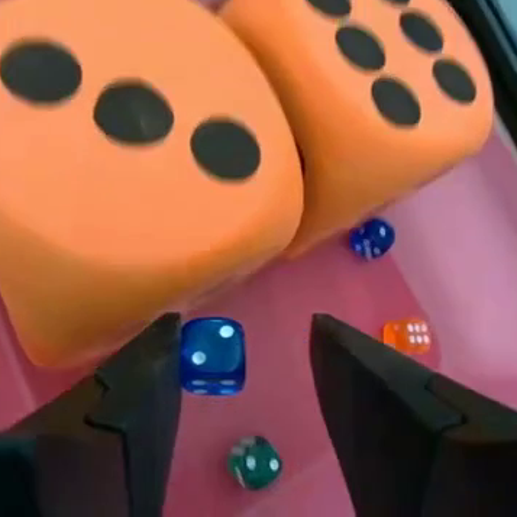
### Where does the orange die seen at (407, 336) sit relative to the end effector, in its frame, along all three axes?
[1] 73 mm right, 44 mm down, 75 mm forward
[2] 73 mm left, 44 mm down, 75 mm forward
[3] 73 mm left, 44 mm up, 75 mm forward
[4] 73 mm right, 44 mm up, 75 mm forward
[1]

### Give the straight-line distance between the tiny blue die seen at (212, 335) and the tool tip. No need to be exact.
10 mm

